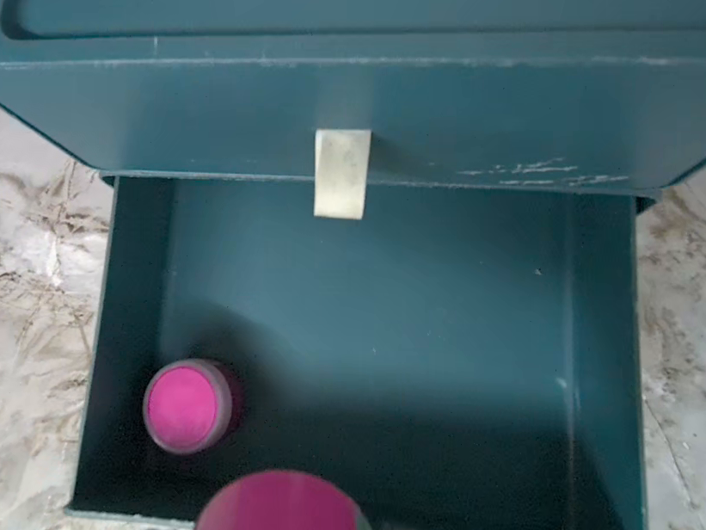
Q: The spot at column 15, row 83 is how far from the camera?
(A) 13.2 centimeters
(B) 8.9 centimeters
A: A
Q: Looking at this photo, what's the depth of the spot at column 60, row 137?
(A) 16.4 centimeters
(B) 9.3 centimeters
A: A
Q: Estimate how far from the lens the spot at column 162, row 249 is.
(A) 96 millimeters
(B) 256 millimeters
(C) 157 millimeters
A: B
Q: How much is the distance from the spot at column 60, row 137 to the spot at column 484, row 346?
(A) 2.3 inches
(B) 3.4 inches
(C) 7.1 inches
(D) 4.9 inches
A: C
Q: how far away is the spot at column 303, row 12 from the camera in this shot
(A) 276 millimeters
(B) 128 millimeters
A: B
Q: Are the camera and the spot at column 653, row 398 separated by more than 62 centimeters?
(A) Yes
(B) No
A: B
